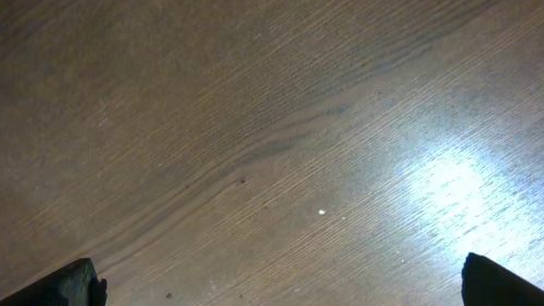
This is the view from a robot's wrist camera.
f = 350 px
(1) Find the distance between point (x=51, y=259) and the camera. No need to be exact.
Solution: 28 cm
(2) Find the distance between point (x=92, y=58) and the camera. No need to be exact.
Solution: 25 cm
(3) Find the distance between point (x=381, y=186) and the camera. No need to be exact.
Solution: 29 cm
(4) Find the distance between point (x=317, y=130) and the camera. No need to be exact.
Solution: 27 cm
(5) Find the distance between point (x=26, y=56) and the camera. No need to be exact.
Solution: 24 cm
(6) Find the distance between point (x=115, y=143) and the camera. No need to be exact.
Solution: 26 cm
